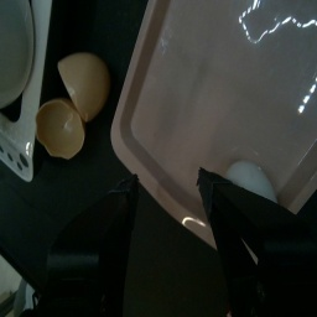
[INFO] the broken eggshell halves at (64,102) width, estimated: 44 mm
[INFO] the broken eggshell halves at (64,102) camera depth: 163 mm
